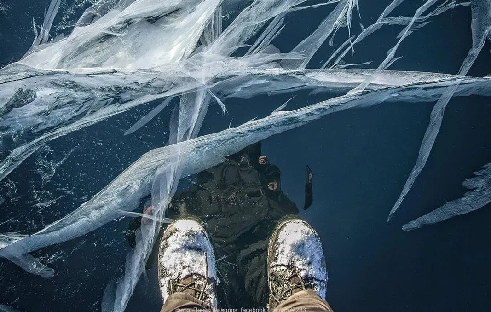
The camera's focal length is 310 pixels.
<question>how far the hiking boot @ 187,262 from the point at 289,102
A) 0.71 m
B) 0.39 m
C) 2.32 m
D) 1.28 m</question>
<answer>B</answer>
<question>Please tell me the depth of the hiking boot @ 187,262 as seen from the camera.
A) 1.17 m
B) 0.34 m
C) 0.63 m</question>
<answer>C</answer>
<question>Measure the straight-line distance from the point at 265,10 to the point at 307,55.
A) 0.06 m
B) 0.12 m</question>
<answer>B</answer>
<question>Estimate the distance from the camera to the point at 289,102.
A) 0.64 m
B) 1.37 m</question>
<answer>A</answer>
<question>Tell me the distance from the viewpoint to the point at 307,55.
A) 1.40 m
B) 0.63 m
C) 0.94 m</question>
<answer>B</answer>
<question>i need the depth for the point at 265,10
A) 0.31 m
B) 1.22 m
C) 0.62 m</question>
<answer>C</answer>
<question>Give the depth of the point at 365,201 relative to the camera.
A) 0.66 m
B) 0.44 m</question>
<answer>A</answer>
